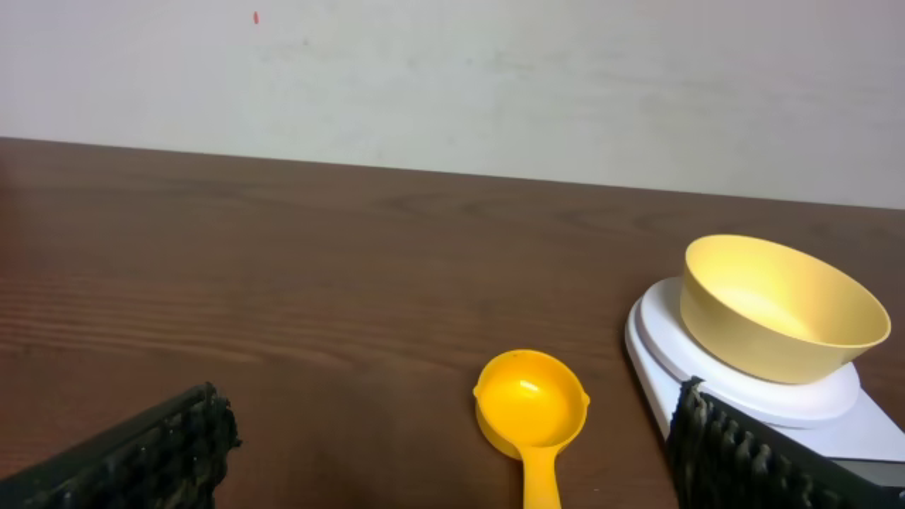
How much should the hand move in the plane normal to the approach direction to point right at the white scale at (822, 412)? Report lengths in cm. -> Right 22.1 cm, down 13.4 cm
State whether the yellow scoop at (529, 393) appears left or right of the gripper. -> Right
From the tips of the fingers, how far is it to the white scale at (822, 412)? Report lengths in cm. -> Approximately 29.2 cm
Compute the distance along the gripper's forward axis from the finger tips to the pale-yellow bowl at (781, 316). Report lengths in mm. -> Approximately 210 mm
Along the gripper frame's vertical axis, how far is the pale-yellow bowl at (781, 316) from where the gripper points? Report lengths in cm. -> Down 11.5 cm
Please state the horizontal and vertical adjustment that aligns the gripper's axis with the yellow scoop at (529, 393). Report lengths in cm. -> Right 4.7 cm, down 13.7 cm
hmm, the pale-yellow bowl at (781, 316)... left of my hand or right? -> Right
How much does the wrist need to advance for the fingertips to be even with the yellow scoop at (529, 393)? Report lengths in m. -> Approximately 0.155 m
